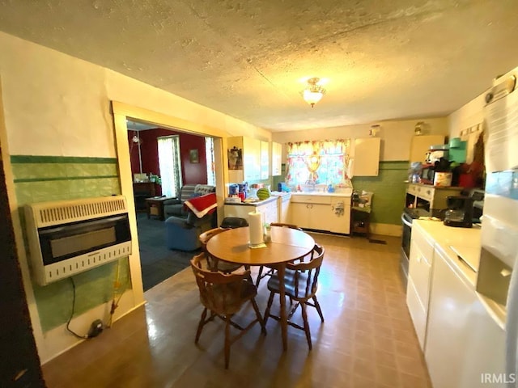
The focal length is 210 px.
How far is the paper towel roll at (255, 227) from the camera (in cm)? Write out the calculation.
Edges: (254, 211), (257, 246)
Actual size ~ 30.8 cm
Apparent size = sqrt((257 - 254)**2 + (246 - 211)**2) = 35 px
Depth = focal length * actual size / apparent size = 210 * 30.8 / 35 = 184.8 cm
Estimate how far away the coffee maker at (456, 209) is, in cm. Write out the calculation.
Edges: (460, 195), (460, 227)
Actual size ~ 27.9 cm
Apparent size = 227 - 195 = 32 px
Depth = focal length * actual size / apparent size = 210 * 27.9 / 32 = 183.1 cm
